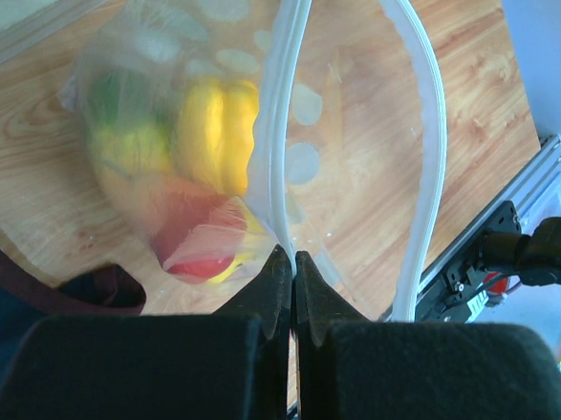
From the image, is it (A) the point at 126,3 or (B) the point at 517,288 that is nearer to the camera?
(A) the point at 126,3

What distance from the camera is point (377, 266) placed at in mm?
475

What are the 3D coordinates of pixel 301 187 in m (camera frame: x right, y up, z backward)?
(0.023, 0.025, -0.413)

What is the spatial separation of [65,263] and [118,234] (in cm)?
4.6

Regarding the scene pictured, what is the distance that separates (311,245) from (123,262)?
195 millimetres

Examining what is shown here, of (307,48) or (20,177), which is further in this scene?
(307,48)

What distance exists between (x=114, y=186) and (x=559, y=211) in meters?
0.799

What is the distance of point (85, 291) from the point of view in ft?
0.988

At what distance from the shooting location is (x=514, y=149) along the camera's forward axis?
621mm

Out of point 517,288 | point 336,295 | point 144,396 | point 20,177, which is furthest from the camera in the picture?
point 517,288

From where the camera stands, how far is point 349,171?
17.50 inches

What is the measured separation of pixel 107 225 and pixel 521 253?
515mm

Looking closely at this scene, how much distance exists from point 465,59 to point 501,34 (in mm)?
110

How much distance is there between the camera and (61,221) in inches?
11.94

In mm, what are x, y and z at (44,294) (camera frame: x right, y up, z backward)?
(-175, -63, -281)

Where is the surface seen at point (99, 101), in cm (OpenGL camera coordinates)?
(-13.3, 8.0, -27.7)

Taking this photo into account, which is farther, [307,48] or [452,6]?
[452,6]

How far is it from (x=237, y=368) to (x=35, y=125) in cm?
32.7

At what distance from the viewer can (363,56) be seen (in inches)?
17.63

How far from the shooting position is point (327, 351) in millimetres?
40

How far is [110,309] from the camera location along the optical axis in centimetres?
29.9

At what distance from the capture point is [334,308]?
85 millimetres

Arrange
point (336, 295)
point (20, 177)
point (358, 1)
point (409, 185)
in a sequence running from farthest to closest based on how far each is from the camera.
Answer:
point (409, 185) → point (358, 1) → point (20, 177) → point (336, 295)
